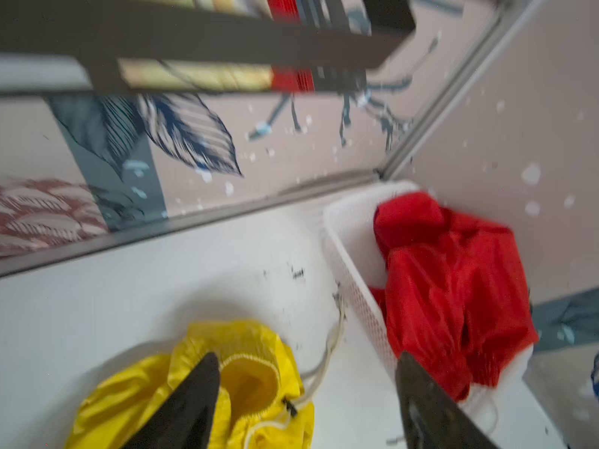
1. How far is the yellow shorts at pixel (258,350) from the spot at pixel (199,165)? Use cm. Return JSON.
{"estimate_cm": 28.3}
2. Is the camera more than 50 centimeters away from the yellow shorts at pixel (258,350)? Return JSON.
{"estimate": false}
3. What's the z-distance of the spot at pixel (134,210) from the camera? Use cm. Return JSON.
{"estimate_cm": 41.9}
